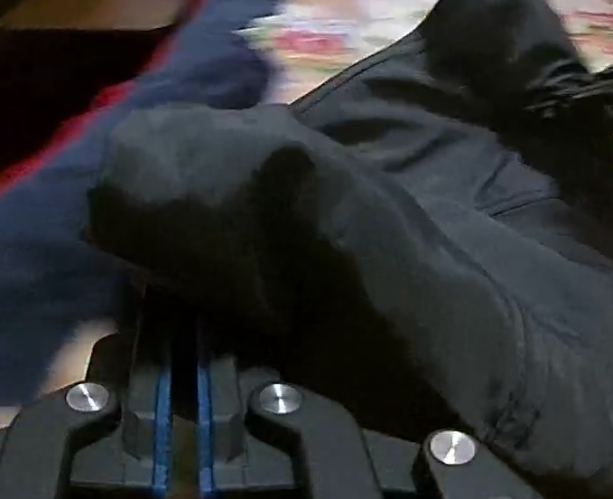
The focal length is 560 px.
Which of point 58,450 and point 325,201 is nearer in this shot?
point 58,450

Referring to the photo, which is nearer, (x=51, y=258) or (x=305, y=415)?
(x=305, y=415)

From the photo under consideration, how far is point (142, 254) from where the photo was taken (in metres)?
0.09

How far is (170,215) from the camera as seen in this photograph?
3.60 inches

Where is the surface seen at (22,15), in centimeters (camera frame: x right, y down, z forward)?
(-62.9, -51.8, 106.2)

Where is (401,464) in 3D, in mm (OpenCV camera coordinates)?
(15, 32, 78)

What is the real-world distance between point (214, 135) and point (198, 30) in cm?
74.8

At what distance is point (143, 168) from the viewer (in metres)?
0.09

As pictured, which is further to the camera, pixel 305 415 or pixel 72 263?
pixel 72 263

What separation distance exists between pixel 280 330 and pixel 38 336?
0.594 ft

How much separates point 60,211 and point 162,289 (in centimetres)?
24.2

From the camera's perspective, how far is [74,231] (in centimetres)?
29.9

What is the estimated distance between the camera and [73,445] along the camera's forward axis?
0.07 meters

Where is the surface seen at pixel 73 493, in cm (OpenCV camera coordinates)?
(-2.9, 3.4, 6.6)

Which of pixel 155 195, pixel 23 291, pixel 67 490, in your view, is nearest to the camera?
pixel 67 490

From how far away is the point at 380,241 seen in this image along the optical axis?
0.10m

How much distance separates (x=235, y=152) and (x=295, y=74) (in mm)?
558

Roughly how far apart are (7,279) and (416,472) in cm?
24.6

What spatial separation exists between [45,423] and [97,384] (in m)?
0.01

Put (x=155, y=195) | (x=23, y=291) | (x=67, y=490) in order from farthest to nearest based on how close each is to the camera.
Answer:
(x=23, y=291) → (x=155, y=195) → (x=67, y=490)

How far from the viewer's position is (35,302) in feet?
0.83

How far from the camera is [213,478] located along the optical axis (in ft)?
0.23

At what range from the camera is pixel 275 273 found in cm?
10.0
